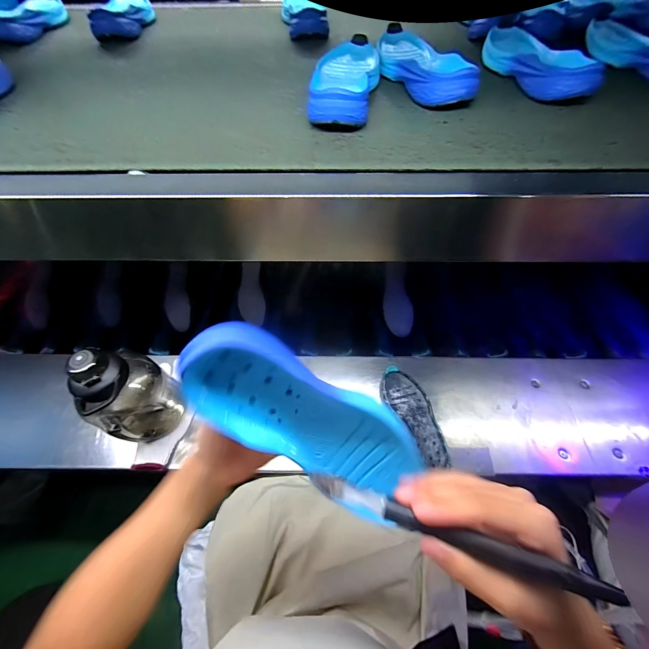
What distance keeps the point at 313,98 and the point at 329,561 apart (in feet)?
2.105

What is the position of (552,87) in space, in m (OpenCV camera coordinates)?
(0.320, -0.332, 0.400)

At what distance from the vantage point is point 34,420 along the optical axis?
27.18 inches

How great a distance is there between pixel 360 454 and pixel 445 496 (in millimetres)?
96

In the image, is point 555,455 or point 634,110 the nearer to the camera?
point 634,110

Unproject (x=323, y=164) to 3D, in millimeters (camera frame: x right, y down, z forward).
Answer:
(-1, -190, 339)

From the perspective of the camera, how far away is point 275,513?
0.480 meters

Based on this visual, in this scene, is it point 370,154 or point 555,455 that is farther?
point 555,455

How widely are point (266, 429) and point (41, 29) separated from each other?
38.02 inches

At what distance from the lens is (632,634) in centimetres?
54.1

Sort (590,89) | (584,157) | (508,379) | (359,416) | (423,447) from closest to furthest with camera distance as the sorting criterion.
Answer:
(359,416) < (584,157) < (590,89) < (423,447) < (508,379)

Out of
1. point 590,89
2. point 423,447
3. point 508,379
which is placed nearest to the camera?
point 590,89

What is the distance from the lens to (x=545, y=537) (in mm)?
165

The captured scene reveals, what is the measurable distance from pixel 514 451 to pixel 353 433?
1.549 ft

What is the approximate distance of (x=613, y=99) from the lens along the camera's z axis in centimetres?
41.0

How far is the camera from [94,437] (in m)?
0.559

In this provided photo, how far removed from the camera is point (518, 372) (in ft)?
2.069

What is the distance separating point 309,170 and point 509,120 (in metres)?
0.298

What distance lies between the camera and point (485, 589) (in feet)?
0.538

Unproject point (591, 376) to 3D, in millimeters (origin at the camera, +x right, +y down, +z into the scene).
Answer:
(605, 118, 646)

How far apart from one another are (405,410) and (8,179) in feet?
2.243

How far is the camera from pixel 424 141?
36.3 cm
